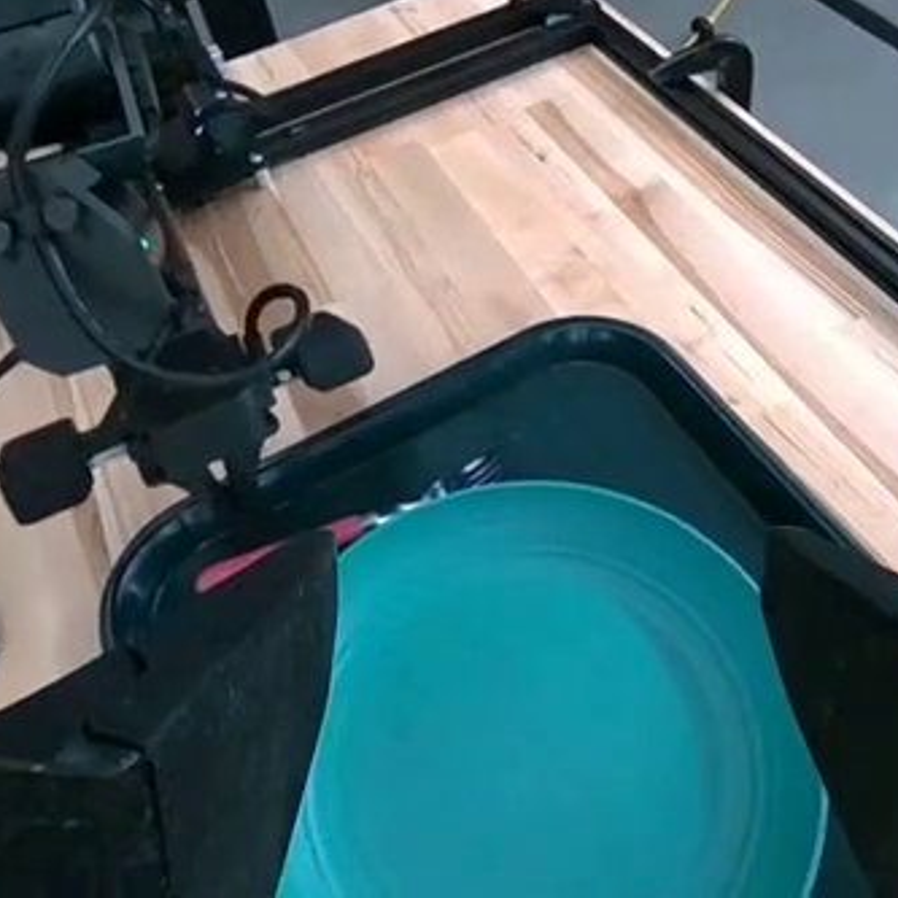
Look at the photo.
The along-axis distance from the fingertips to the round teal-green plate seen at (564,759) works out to 22.0 cm.
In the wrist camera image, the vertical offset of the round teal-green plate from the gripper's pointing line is 23.0 cm down.
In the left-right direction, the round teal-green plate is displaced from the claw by 2.8 cm right.
